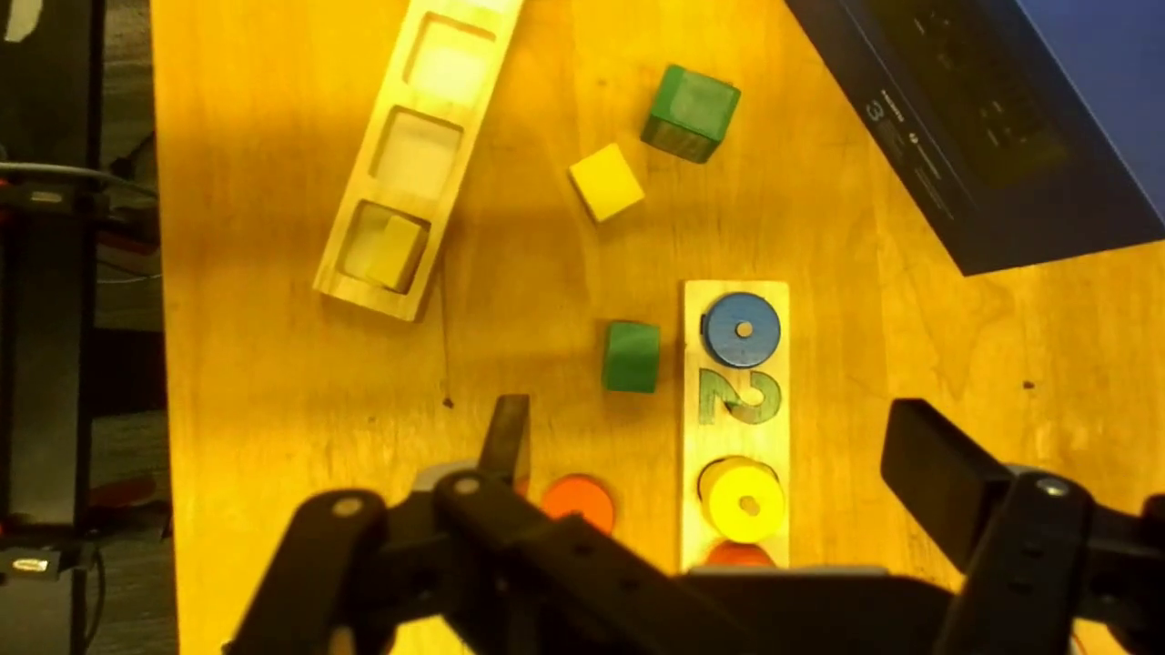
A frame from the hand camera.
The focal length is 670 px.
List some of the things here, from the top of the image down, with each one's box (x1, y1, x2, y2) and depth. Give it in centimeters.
- dark blue box: [786, 0, 1165, 275], 25.9 cm
- wooden number puzzle board: [314, 0, 523, 320], 32.6 cm
- green wooden block: [641, 65, 741, 163], 30.5 cm
- yellow wooden block: [570, 144, 644, 223], 33.2 cm
- yellow wooden block: [366, 214, 427, 293], 32.3 cm
- wooden number puzzle board: [680, 281, 791, 571], 34.0 cm
- blue wooden ring: [701, 292, 782, 369], 32.6 cm
- green wooden block: [603, 321, 660, 394], 32.1 cm
- yellow wooden cylinder: [698, 457, 785, 544], 32.3 cm

